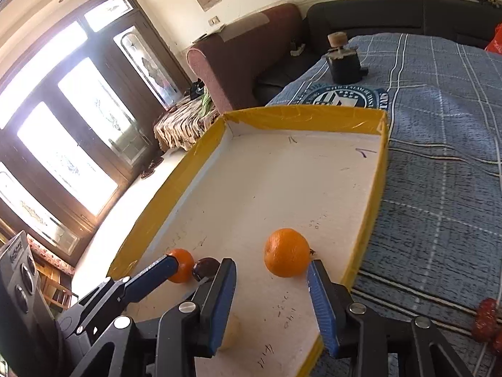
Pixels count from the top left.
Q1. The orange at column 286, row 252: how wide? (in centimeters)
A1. roughly 3.4 cm

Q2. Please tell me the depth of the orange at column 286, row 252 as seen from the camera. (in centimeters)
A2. roughly 15.5 cm

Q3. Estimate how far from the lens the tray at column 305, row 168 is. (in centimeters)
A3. roughly 23.9 cm

